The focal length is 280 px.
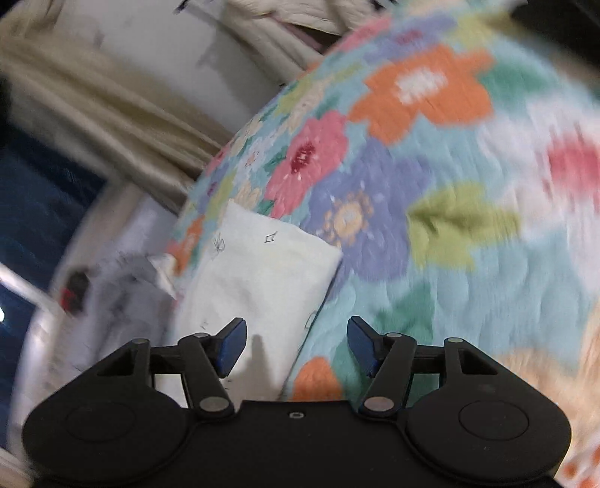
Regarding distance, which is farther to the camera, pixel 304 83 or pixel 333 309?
pixel 304 83

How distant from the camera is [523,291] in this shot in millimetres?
100

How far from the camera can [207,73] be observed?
1.130 metres

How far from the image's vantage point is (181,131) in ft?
3.434

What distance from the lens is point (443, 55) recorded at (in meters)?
0.212

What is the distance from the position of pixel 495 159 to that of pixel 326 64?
499 millimetres

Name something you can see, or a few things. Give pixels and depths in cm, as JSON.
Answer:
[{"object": "floral quilt", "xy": [431, 210], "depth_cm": 16.4}]

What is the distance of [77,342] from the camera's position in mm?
589

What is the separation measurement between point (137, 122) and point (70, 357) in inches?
36.82

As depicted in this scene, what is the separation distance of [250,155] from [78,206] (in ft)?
3.723

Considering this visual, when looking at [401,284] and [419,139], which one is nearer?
[401,284]

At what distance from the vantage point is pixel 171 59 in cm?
104.3

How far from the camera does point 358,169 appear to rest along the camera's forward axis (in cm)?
24.3

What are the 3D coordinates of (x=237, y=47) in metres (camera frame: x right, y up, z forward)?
(-0.276, 1.006, 1.009)

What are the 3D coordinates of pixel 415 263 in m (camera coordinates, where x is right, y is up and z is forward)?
(0.072, -0.001, 0.159)

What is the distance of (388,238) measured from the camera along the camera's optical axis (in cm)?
18.4

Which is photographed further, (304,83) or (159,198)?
(159,198)

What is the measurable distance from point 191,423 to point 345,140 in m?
0.293
